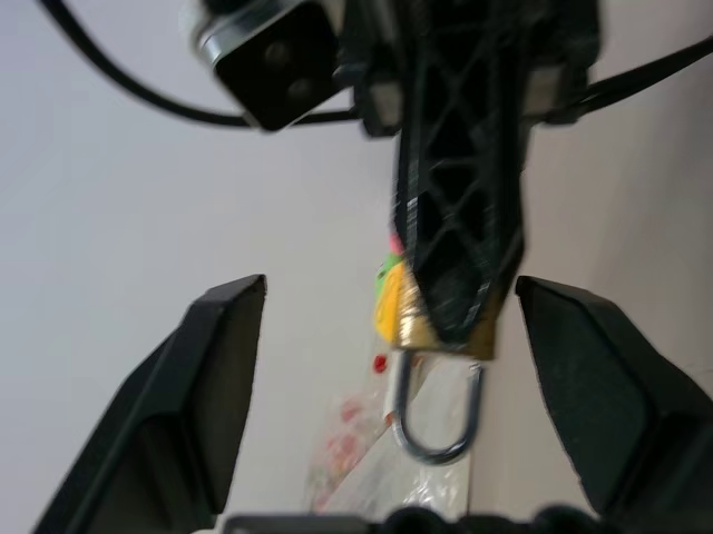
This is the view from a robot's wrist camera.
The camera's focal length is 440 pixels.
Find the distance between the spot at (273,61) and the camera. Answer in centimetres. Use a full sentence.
The depth of the spot at (273,61) is 13.1 centimetres.
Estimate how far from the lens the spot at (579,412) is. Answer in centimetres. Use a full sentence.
The spot at (579,412) lies at roughly 7.8 centimetres from the camera.
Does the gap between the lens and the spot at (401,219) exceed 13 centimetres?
no
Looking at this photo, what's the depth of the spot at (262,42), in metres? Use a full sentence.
From the viewpoint of this photo, the spot at (262,42) is 0.125 metres away.
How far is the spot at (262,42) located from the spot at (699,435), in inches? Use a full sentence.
The estimated distance from the spot at (699,435) to the spot at (262,42) is 5.2 inches.
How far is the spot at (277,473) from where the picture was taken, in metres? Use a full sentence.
The spot at (277,473) is at a depth of 0.618 metres.
